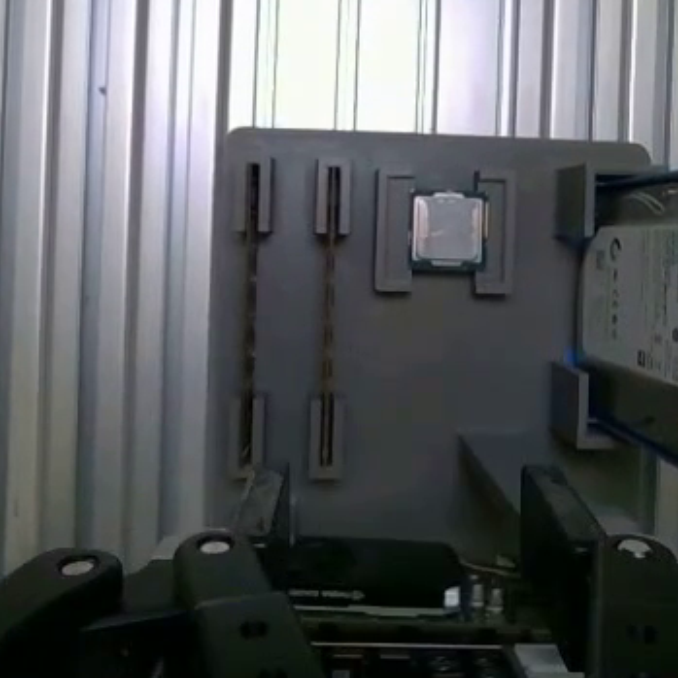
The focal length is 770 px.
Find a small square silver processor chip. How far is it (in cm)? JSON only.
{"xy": [447, 218], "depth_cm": 35.5}
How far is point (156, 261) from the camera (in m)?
0.364
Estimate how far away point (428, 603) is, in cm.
29.5
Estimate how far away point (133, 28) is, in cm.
36.3
